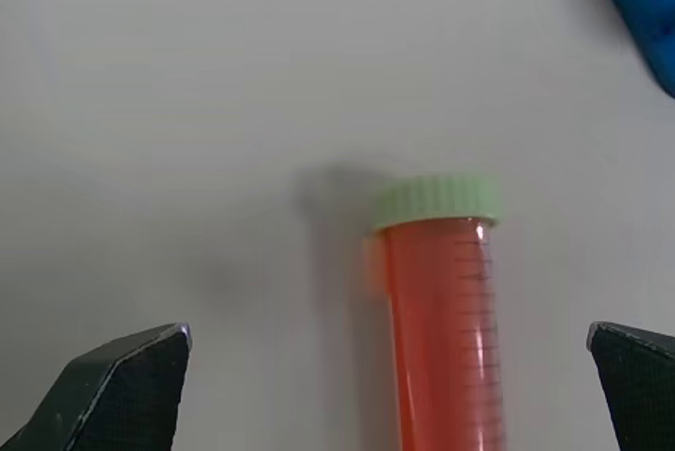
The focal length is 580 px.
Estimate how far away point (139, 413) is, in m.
0.078
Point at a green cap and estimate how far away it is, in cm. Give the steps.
Position in the image: (449, 196)
Opposite edges: (375, 204), (497, 195)
Size in the image = √((497 − 375)² + (204 − 195)²) = 122 px
True size ≈ 3.4 cm
Depth = focal length × true size ÷ size in the image = 580 × 3.4 ÷ 122 = 16.2 cm
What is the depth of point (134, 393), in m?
0.077
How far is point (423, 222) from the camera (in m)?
0.151
